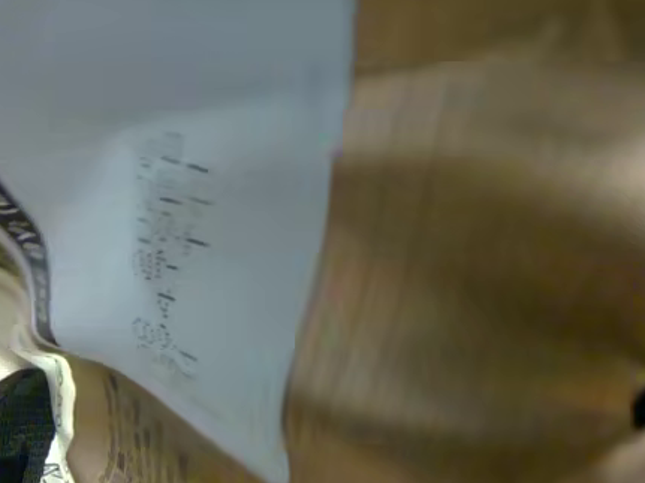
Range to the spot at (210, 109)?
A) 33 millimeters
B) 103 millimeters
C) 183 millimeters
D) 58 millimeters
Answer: B) 103 millimeters
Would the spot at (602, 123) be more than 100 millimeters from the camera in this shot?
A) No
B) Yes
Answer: A) No
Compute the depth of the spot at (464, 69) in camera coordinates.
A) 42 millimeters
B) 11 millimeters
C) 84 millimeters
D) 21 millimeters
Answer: C) 84 millimeters
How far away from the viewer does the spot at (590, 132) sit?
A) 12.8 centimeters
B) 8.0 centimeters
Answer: B) 8.0 centimeters
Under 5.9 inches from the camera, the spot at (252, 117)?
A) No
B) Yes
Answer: B) Yes
